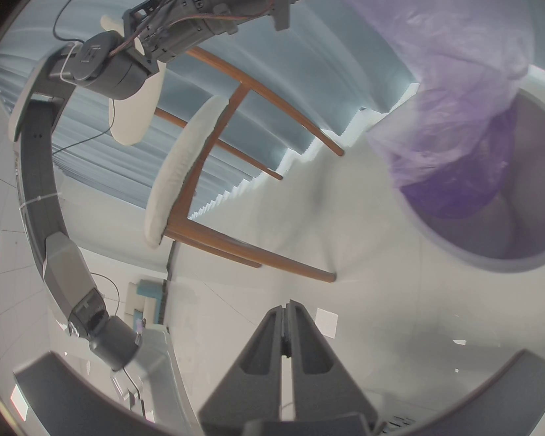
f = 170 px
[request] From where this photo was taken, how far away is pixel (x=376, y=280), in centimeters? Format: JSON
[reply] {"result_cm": 30.0}
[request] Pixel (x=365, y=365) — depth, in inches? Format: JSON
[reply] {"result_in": 9.4}
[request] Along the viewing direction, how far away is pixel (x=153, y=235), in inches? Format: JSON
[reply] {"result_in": 9.6}
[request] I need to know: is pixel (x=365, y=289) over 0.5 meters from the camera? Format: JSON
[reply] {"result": false}
